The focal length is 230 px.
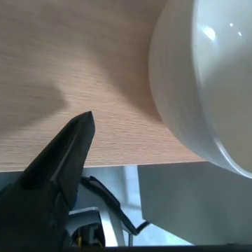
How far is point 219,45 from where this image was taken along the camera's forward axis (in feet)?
0.64

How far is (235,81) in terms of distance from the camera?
0.652 ft

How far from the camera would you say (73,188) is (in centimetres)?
10.1

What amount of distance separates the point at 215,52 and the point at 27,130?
162mm

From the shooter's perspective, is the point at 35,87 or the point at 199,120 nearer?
the point at 199,120

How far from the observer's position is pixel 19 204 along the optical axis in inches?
3.02

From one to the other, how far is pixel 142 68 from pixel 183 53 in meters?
0.08

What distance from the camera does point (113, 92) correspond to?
0.538 feet

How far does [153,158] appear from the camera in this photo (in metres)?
0.19

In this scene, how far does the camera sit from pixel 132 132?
0.18 meters

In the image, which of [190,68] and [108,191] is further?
[108,191]

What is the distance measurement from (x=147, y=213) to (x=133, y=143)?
0.85 metres

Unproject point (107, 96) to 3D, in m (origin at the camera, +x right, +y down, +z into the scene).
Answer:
(-0.012, -0.020, 0.161)

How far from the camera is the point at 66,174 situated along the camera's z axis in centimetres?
9.4

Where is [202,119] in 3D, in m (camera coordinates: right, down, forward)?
(0.036, -0.003, 0.105)

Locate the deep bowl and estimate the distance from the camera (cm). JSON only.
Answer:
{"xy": [227, 83], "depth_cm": 20.0}

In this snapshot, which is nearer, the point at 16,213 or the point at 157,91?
the point at 16,213

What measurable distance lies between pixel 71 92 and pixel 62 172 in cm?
7.1
